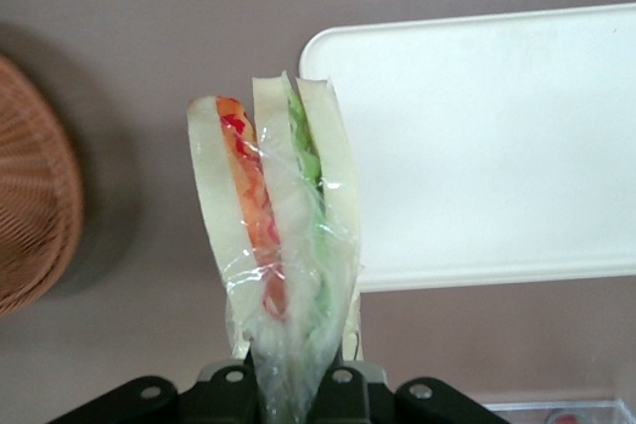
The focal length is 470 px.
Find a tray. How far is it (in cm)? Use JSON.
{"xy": [529, 139], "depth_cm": 45.1}
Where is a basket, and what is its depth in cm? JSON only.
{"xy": [0, 182], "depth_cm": 46.6}
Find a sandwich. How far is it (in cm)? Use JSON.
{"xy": [276, 224], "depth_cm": 14.1}
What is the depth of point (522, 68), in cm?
43.0
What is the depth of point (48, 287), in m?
0.457
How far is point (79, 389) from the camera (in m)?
0.567
